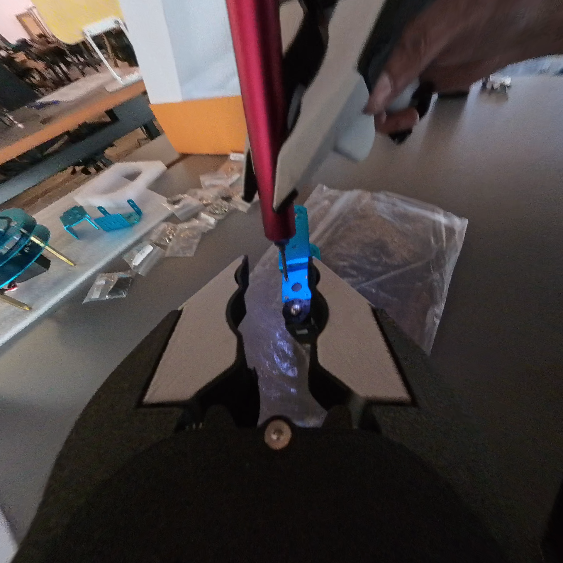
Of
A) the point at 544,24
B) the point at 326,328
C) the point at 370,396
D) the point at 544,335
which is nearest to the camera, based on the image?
the point at 370,396

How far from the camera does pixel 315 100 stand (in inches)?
4.10

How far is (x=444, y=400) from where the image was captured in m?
0.062

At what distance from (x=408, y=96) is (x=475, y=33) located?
0.155ft

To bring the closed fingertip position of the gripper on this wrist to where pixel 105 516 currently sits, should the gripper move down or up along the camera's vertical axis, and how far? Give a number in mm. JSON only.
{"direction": "down", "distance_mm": 55}

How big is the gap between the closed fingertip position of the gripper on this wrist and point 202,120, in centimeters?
37.3

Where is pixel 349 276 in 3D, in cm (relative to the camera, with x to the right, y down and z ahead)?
(6.6, -0.5, 22.8)

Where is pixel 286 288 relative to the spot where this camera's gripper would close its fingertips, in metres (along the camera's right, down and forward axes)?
(0.004, 0.019, 0.012)

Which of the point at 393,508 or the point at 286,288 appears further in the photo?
the point at 286,288

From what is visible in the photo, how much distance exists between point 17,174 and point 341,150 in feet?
4.267

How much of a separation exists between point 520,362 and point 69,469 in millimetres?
236

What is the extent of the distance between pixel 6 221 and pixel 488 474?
447 mm

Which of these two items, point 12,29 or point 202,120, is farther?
point 12,29

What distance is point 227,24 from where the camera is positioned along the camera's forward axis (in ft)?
1.594

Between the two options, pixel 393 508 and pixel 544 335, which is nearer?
pixel 393 508

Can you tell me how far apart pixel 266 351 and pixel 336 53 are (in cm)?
19.0

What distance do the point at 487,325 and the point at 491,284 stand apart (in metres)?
0.040

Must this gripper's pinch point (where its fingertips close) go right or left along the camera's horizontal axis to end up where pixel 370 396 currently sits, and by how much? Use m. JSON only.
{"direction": "right", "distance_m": 0.024}

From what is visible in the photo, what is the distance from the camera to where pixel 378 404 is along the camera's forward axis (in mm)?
62

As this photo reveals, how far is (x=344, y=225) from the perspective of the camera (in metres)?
0.268

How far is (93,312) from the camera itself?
0.270 m

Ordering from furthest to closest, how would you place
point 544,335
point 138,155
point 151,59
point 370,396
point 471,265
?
point 138,155 → point 151,59 → point 471,265 → point 544,335 → point 370,396

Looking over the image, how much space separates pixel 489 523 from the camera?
4.3 centimetres

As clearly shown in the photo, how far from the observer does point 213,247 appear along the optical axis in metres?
0.293

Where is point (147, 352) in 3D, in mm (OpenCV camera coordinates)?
(-42, 23, 75)

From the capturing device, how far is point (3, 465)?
7.53 inches

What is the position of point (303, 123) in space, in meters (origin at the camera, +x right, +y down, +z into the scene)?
(0.010, -0.071, 0.107)
